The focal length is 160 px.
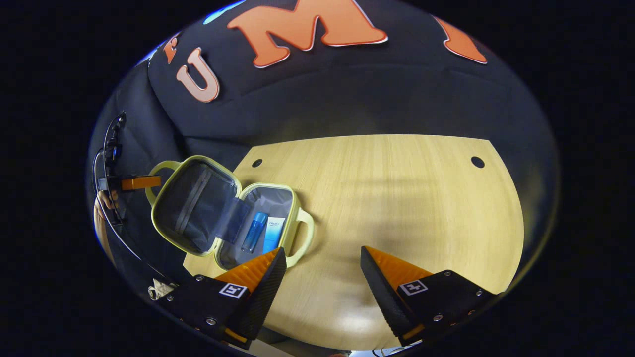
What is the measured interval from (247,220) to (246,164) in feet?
1.209

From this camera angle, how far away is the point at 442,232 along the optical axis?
27.0 cm

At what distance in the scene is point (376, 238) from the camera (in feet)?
1.071

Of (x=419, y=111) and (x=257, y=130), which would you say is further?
(x=257, y=130)

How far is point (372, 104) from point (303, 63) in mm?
249

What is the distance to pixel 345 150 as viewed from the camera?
0.561 metres

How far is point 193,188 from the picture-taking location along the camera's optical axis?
384mm

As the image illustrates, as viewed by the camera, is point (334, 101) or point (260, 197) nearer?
point (334, 101)

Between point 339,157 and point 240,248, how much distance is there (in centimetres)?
46.7

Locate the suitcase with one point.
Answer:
(218, 218)

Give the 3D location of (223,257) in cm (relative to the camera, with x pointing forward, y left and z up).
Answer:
(35.6, 27.4, -24.6)

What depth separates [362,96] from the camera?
398 mm

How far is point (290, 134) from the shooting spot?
0.650 metres

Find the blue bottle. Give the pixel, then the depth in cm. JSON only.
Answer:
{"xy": [254, 231], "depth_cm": 41.7}

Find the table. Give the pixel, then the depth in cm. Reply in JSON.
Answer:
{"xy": [397, 198], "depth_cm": 37.6}

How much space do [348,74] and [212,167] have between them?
51.8 cm

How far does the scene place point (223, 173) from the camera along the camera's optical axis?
46.2 centimetres

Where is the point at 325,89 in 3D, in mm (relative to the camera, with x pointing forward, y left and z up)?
(400, -22, 313)

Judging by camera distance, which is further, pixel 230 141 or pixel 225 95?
pixel 230 141

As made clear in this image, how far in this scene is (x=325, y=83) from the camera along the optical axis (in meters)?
0.375
